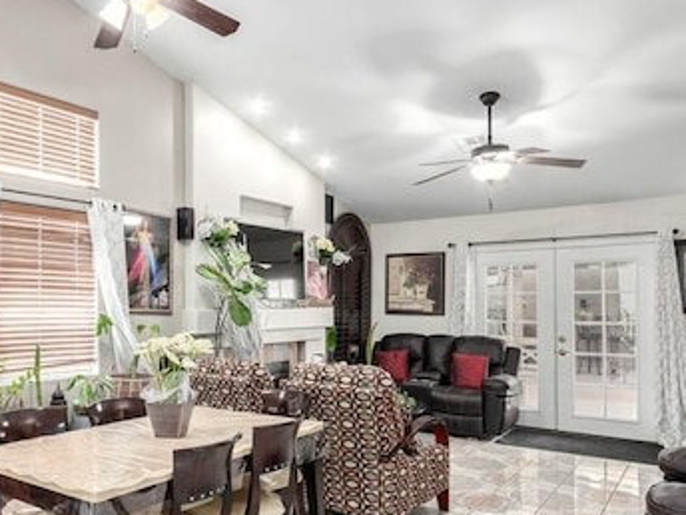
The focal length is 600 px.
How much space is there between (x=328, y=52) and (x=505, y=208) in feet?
12.2

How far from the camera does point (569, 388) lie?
23.7ft

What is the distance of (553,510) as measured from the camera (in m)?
4.47

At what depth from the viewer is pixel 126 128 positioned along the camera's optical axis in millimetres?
4732

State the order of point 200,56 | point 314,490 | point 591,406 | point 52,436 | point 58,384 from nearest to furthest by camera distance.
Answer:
point 52,436
point 314,490
point 58,384
point 200,56
point 591,406

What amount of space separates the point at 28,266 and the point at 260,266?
2.41 meters

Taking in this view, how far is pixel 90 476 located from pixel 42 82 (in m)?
3.18

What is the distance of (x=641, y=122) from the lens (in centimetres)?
536

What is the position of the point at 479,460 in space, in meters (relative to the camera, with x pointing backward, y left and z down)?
(-5.80, -1.23, 1.91)

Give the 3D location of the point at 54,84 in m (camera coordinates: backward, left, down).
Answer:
(-4.18, 2.13, -1.28)

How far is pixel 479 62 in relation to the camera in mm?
4475

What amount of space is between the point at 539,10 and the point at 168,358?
2.93 m

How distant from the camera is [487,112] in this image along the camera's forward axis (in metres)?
5.21

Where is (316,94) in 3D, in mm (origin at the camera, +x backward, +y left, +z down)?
(-5224, 266, -1364)

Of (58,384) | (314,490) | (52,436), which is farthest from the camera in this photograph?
(58,384)

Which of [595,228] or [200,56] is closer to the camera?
[200,56]

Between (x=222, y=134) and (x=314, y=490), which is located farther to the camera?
(x=222, y=134)

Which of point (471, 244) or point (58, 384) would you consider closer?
point (58, 384)

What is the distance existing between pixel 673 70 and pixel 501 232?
10.8 feet

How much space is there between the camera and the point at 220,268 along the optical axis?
521 cm

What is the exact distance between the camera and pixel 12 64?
388 cm

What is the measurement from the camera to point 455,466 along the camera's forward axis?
5.54 metres

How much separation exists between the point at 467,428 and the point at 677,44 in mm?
4062
